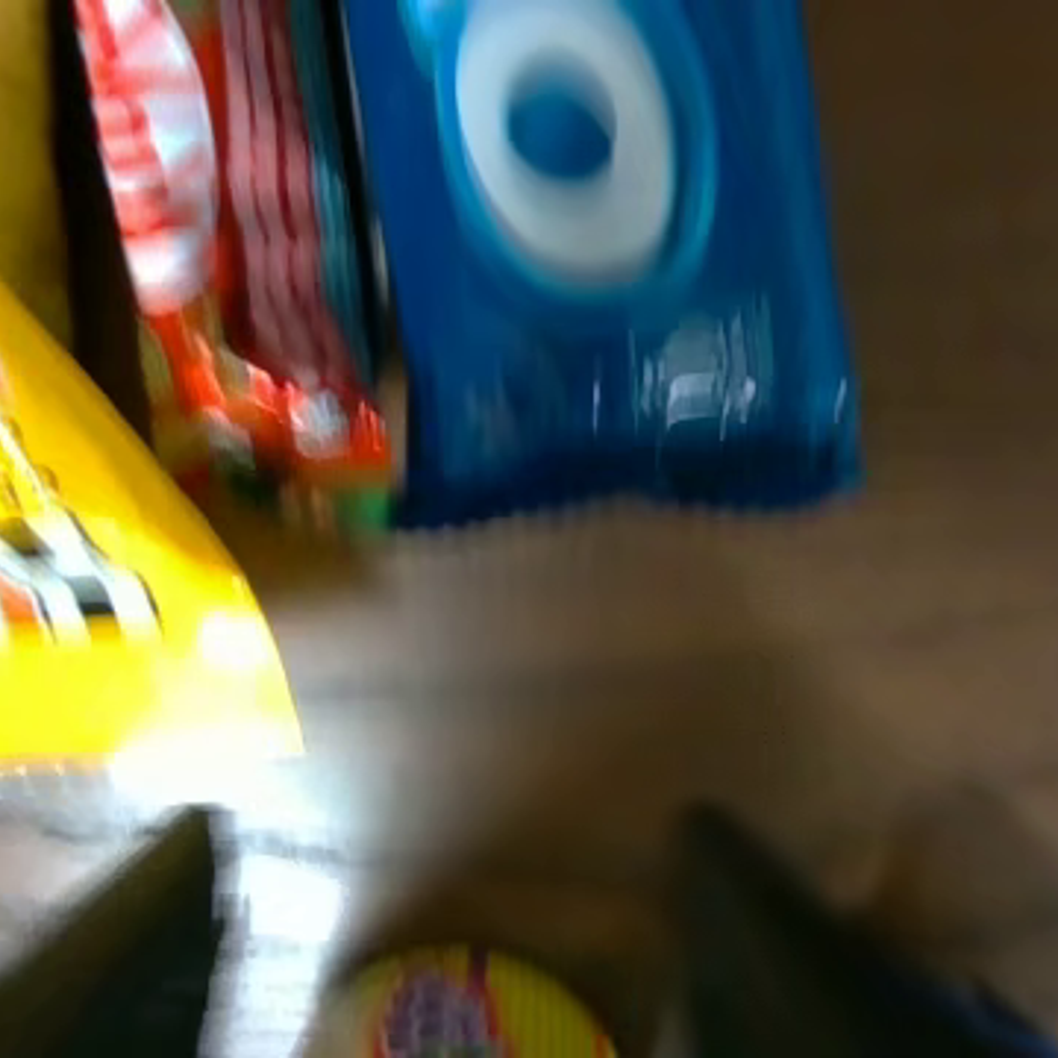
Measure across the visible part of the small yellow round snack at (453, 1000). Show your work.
Actual span ≈ 4.2 cm
Edges: (330, 1000), (580, 1000)
Span in pixels = 580 − 330 = 250 px
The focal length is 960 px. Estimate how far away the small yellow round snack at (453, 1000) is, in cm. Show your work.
Distance = focal length × actual span / span in pixels = 960 × 4.2 / 250 = 16.1 cm
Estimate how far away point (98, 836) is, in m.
0.16
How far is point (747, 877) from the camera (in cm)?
7.5
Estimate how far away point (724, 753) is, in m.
0.14
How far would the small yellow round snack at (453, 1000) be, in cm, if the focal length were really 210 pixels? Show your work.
Distance = focal length × actual span / span in pixels = 210 × 4.2 / 250 = 3.5 cm
